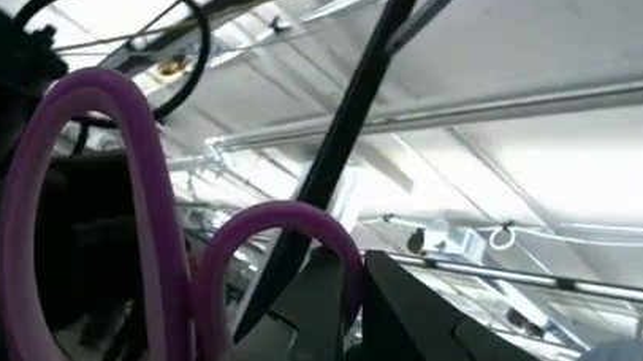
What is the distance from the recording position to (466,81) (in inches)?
125.87

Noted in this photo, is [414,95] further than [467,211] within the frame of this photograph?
No

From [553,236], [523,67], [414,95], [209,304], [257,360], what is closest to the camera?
[257,360]

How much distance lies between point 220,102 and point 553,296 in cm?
333.4

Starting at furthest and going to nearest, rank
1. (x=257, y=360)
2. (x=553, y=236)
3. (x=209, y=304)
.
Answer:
(x=553, y=236)
(x=209, y=304)
(x=257, y=360)

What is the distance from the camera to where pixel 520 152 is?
3.575 m

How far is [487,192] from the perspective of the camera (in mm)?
4151

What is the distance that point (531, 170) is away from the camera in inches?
145.18

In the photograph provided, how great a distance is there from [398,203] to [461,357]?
15.237ft

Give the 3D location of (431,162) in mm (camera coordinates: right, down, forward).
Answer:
(882, -146, 4161)

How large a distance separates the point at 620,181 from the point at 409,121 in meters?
1.402

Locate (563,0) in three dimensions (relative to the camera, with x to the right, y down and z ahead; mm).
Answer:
(1135, -846, 2441)

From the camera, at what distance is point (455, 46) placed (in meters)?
3.016

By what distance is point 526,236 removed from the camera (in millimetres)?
4348

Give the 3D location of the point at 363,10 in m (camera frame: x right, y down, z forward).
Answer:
(0.249, -1.016, 3.073)

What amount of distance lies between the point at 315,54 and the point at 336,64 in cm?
15.9

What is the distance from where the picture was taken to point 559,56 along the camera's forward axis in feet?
8.850

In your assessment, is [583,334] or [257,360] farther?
[583,334]

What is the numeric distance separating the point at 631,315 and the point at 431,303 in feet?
16.180

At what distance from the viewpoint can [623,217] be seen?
3656mm

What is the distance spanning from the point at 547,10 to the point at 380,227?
8.579 feet

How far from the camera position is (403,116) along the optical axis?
11.630 ft

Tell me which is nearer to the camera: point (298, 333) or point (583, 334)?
point (298, 333)
